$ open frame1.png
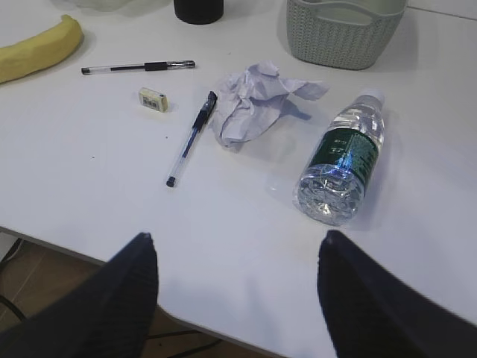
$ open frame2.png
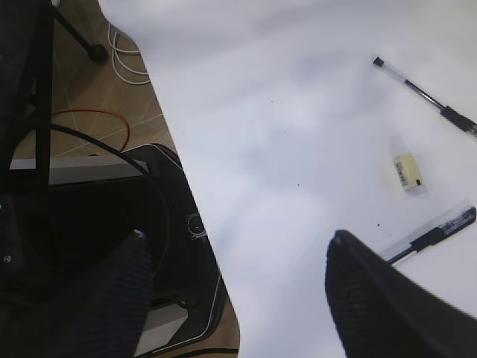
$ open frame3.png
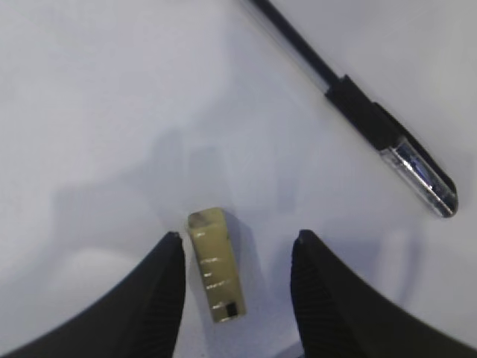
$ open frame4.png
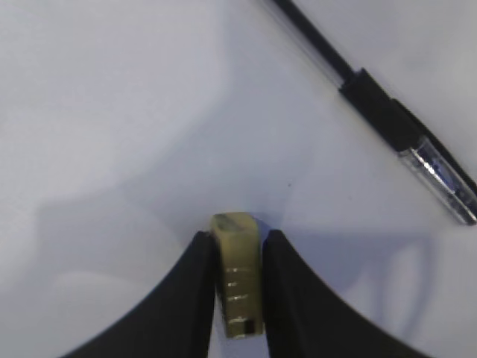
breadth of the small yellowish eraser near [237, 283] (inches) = 0.4
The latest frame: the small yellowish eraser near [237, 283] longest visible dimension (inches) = 1.4
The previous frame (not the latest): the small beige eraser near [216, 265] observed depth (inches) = 4.5
